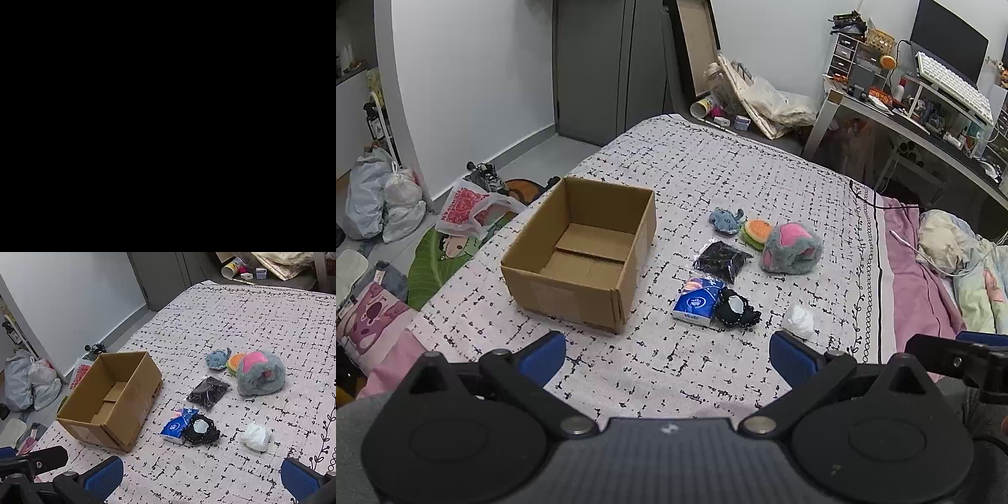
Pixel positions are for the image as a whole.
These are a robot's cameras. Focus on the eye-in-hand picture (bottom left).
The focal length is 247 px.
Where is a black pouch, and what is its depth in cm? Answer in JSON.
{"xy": [202, 431], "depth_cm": 42.2}
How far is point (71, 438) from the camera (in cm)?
53.4
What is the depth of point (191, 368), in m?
0.583
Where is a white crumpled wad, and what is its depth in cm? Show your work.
Position in the image: (257, 437)
Endpoints: (241, 435), (269, 441)
Apparent span = sqrt((269 - 241)**2 + (441 - 435)**2) = 29 px
Real span ~ 4.7 cm
Distance = focal length * real span / apparent span = 247 * 4.7 / 29 = 40.0 cm
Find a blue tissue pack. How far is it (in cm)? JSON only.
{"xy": [176, 427], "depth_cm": 44.5}
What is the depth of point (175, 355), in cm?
63.7
